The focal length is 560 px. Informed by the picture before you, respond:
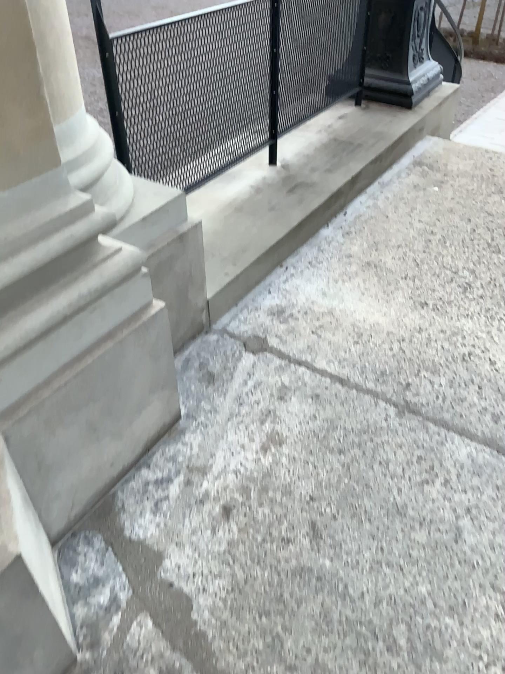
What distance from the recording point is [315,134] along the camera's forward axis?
3488mm

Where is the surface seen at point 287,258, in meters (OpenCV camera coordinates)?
(0.16, -0.33, 2.58)

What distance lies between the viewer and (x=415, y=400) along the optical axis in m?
1.93

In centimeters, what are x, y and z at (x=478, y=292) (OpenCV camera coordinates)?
(98, -16, 242)

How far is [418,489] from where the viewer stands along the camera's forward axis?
5.40ft

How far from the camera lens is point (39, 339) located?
1.25 metres

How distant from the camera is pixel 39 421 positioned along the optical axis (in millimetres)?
1284

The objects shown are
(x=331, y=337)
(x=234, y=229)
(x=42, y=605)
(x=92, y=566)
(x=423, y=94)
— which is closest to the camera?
(x=42, y=605)

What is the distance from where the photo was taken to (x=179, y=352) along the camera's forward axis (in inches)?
82.7

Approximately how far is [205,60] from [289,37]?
669mm

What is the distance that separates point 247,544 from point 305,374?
27.5 inches

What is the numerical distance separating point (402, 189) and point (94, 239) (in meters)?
2.34

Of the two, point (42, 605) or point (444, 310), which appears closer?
point (42, 605)

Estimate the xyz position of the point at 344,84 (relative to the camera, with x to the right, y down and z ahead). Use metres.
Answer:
(0.59, -1.54, 3.53)

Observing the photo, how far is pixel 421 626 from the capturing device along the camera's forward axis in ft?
4.40

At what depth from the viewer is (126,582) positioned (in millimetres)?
1441

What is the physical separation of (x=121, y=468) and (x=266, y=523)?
0.46 meters

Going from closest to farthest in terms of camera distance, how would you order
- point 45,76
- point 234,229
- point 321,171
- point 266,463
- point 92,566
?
point 45,76 → point 92,566 → point 266,463 → point 234,229 → point 321,171

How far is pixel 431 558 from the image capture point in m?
1.48

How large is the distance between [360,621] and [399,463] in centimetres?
51

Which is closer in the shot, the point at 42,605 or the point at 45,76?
the point at 42,605

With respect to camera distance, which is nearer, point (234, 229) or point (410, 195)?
point (234, 229)

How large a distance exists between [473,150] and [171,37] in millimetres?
2414
